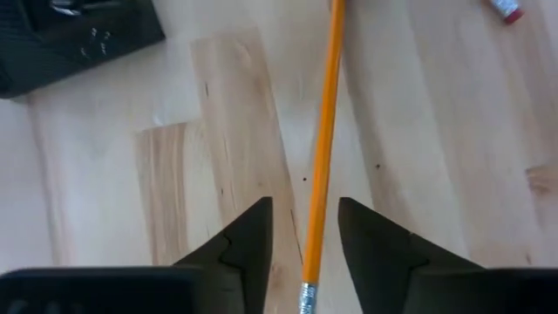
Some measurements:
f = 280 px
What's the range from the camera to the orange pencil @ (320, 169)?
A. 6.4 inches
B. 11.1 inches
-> A.
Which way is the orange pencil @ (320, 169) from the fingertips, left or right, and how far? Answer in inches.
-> Right by 0.5 inches
